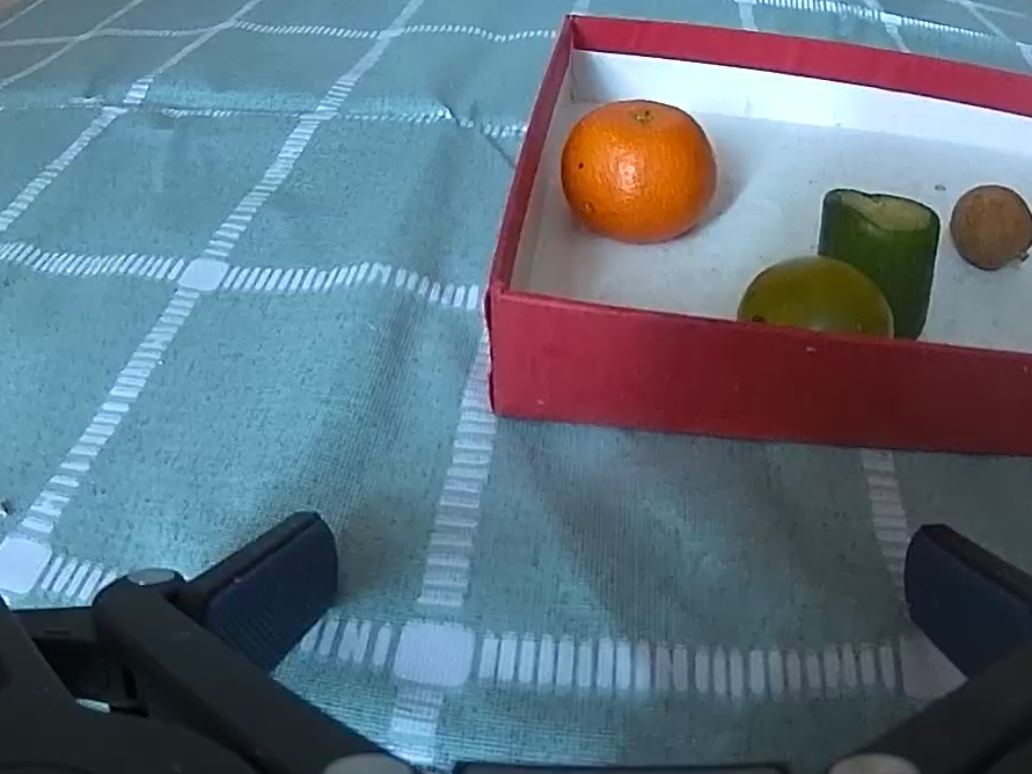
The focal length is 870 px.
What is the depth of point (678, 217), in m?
0.236
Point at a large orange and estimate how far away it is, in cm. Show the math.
Location: (635, 159)
Edge pixels: (561, 171), (715, 171)
Size in pixels = 715 - 561 = 154 px
Physical size ≈ 4.3 cm
Depth = focal length · physical size / size in pixels = 870 · 4.3 / 154 = 24.3 cm
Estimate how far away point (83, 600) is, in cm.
13.5
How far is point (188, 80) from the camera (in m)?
0.323
